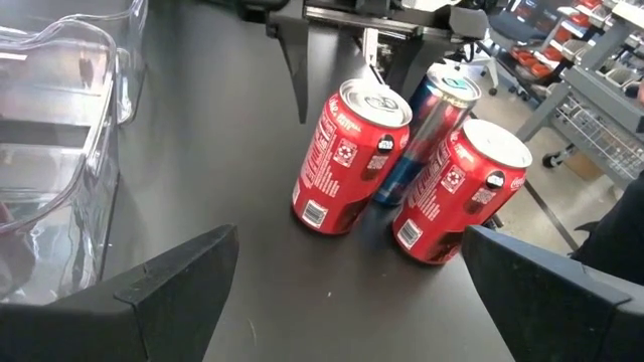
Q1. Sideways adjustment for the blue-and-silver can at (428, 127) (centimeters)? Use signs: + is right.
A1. +7.5

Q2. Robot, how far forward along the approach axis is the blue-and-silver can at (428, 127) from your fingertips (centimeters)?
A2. 17.4

